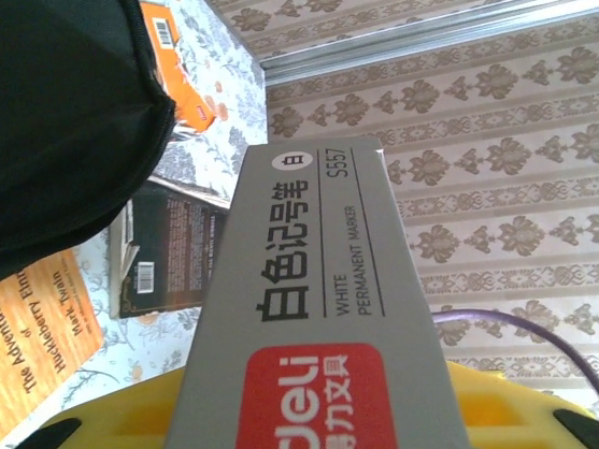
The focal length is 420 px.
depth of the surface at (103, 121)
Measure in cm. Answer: 19.6 cm
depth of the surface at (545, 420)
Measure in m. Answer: 0.061 m
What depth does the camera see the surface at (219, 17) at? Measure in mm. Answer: 685 mm
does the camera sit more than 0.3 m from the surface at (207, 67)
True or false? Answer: True
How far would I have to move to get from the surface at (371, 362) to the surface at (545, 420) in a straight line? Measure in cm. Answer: 2.7 cm
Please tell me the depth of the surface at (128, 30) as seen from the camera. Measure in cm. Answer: 27.9 cm
